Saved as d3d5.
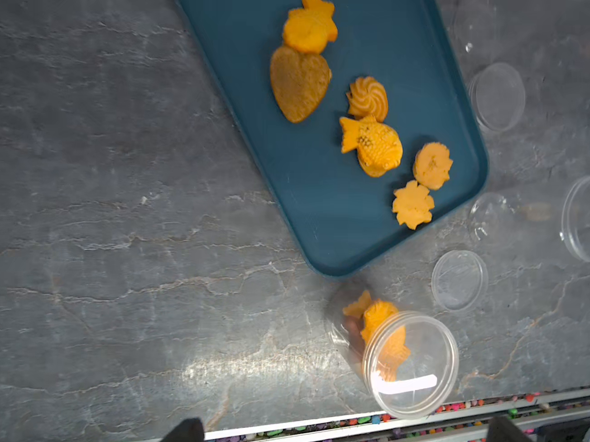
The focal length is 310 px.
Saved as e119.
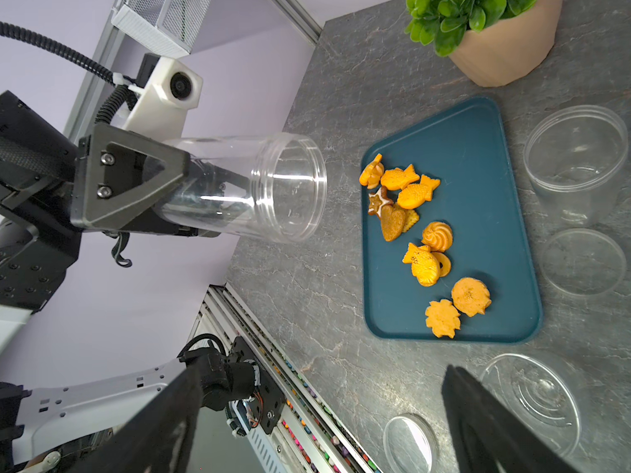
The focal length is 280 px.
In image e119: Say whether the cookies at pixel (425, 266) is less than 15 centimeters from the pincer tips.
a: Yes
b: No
b: No
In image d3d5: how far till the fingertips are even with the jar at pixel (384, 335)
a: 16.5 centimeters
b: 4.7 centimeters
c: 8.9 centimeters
c: 8.9 centimeters
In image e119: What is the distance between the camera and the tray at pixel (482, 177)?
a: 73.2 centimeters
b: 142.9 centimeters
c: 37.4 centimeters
c: 37.4 centimeters
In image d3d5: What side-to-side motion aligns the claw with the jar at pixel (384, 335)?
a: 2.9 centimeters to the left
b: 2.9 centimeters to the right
b: 2.9 centimeters to the right
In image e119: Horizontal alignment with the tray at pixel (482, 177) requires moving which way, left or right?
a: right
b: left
a: right
